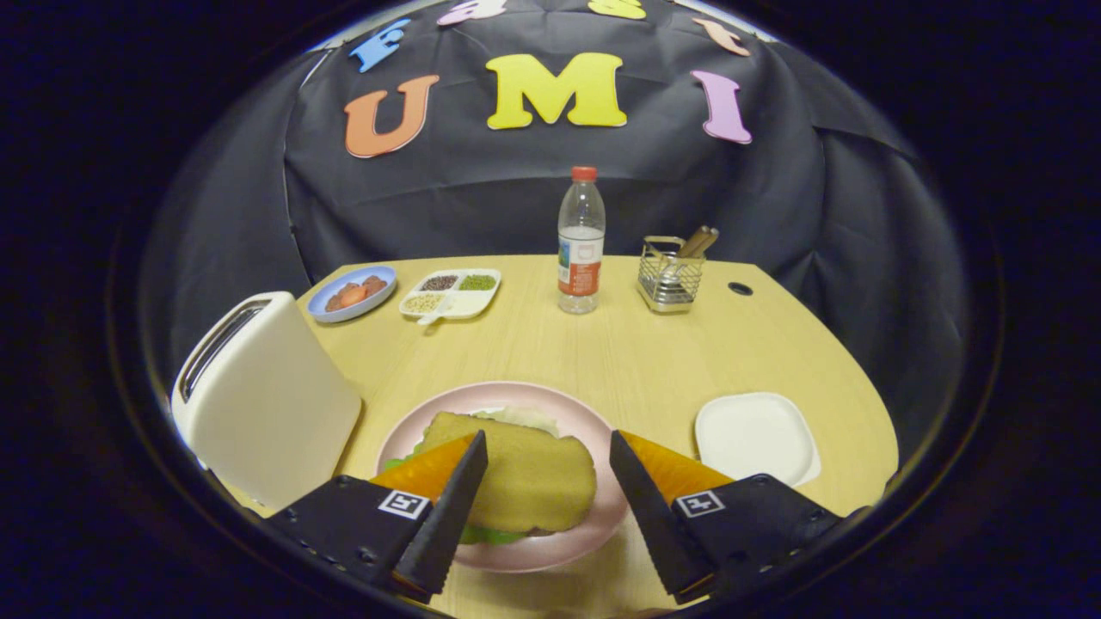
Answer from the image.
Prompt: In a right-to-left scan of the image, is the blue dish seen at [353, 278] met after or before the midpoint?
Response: after

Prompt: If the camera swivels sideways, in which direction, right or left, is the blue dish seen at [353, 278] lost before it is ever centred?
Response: right

